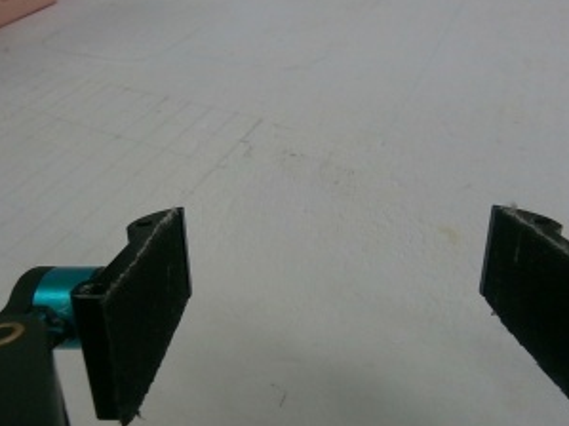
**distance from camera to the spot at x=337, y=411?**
Approximately 13.2 cm.

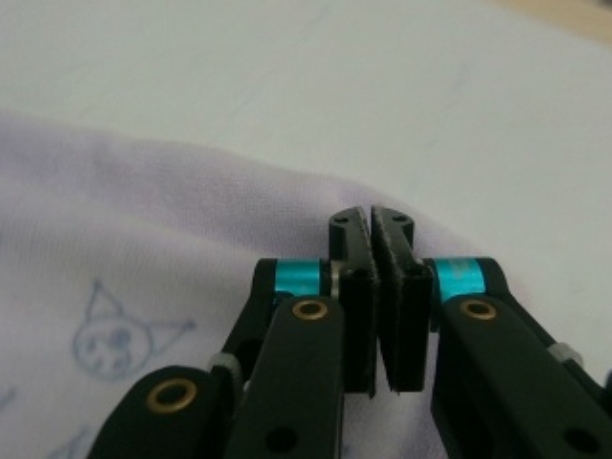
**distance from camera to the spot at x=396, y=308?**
Approximately 7.8 cm.

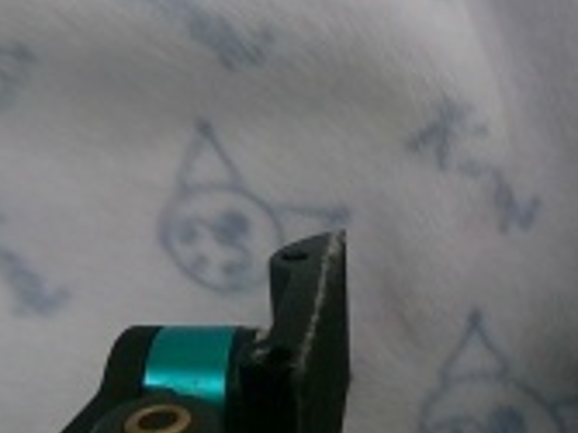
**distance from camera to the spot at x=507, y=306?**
Approximately 14.2 cm.

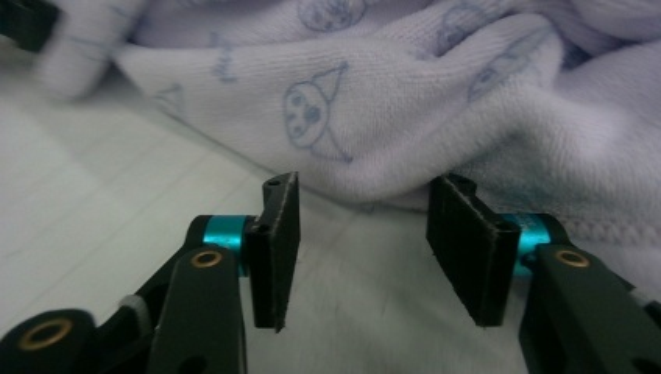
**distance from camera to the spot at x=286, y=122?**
Approximately 11.6 cm.

